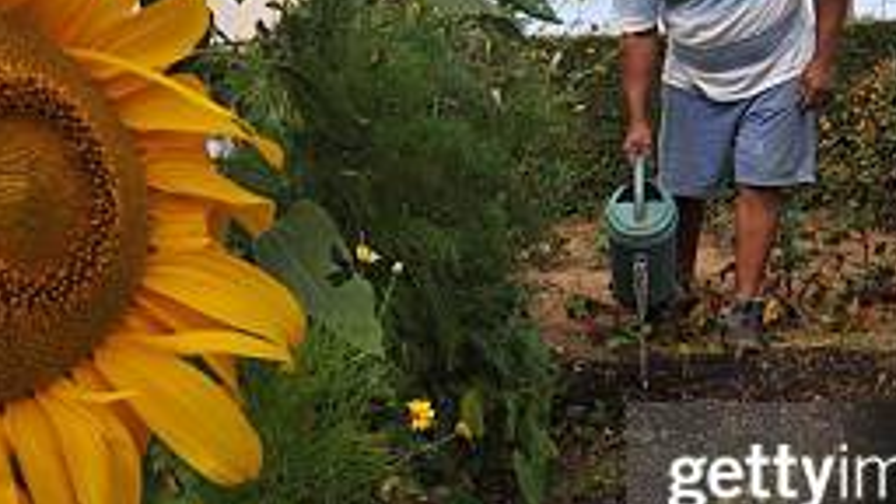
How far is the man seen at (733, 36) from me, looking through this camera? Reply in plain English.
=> The camera is separated from the man seen at (733, 36) by 4.16 m.
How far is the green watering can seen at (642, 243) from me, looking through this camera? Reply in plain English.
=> The camera is separated from the green watering can seen at (642, 243) by 3.99 m.
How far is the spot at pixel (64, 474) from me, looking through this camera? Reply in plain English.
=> The camera is separated from the spot at pixel (64, 474) by 1.01 m.
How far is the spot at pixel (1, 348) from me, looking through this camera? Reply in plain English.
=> The camera is separated from the spot at pixel (1, 348) by 1.01 m.
